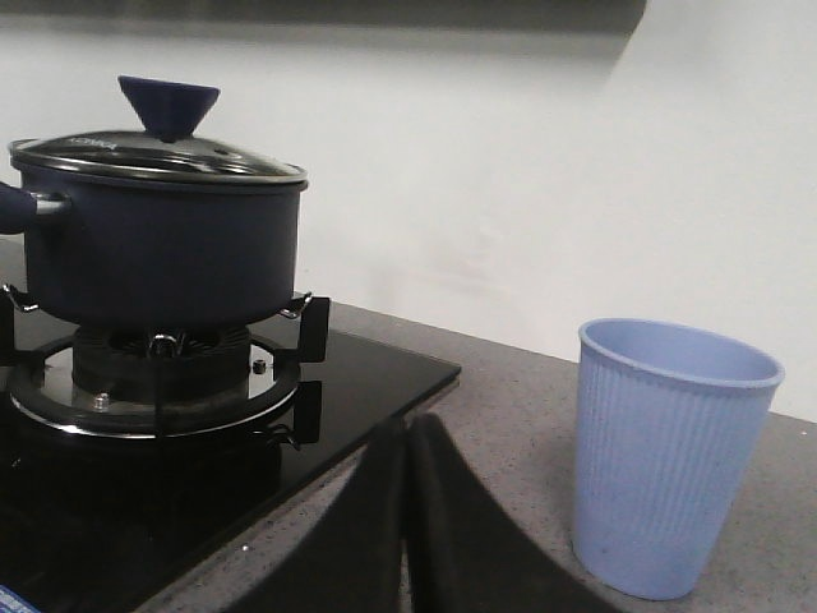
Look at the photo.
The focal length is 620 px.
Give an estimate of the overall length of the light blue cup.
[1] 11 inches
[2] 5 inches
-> [2]
